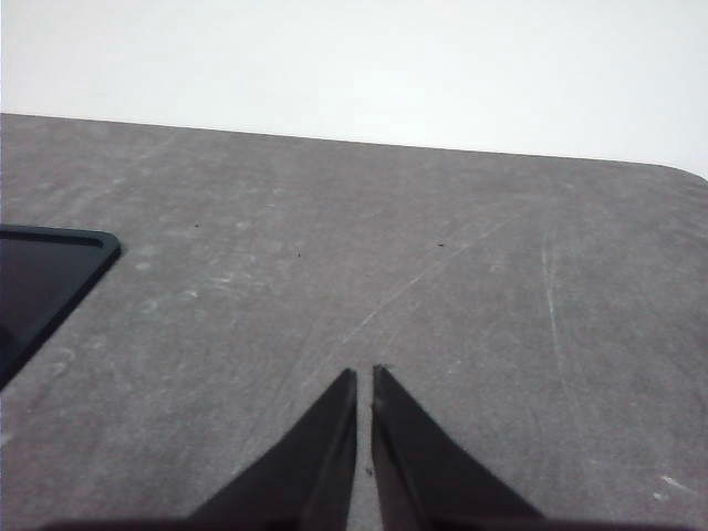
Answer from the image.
- I want to know how far the point at (549, 419) is from the camera. [mm] Roughly is fine. Number only.
= 291
- Say how far the point at (419, 241) is from the point at (516, 341). [mm] Roughly is fine. Number only.
= 150
- Report the depth difference of the point at (659, 224) with respect to the point at (674, 264). [mm] Roughly is fine. Number only.
= 77
